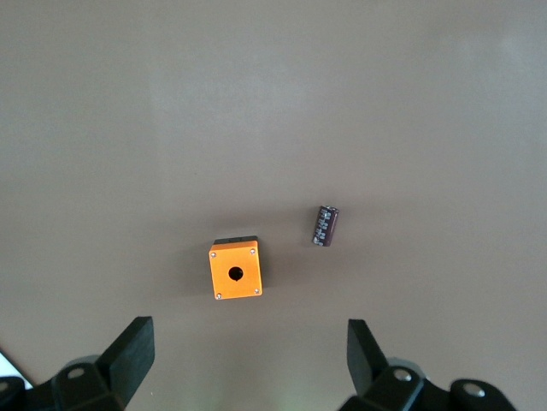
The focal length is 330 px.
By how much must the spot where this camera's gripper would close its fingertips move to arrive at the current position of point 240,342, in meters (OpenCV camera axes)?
(-0.051, 0.178, 0.413)

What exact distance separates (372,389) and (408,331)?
552 millimetres

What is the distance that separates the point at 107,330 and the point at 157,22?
500mm

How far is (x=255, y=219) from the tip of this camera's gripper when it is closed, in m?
0.38

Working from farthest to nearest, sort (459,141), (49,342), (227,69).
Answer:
(49,342)
(459,141)
(227,69)

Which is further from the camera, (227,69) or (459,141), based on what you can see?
(459,141)

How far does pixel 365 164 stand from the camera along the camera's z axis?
52.6 centimetres

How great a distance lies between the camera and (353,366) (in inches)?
5.34

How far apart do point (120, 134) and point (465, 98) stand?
1.759ft

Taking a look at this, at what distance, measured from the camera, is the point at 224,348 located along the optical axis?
57.8 centimetres

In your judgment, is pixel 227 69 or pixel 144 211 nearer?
pixel 227 69

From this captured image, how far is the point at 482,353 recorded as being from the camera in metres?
0.60

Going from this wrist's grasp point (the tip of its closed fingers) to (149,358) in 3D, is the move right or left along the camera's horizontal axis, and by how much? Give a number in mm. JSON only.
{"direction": "left", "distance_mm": 45}

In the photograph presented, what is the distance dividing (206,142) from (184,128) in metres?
0.04

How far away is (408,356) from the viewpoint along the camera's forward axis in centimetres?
59.6

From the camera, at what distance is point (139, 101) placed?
49.5 cm

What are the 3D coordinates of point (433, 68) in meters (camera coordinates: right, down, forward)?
(0.242, -0.212, 0.502)

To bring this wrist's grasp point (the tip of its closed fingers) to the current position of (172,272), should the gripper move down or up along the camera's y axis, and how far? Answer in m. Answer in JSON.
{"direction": "down", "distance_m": 0.049}

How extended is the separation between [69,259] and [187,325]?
222 mm

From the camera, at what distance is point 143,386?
587mm

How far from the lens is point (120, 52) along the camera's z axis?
481mm

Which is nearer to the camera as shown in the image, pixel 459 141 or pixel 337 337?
pixel 459 141

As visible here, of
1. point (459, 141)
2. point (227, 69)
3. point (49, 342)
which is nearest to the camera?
point (227, 69)

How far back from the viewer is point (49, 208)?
0.52m

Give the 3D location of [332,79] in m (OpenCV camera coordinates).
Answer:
(0.087, -0.193, 0.499)

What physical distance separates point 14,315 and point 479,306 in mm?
800

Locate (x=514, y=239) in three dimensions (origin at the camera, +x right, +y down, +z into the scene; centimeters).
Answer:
(40.9, 5.6, 56.0)
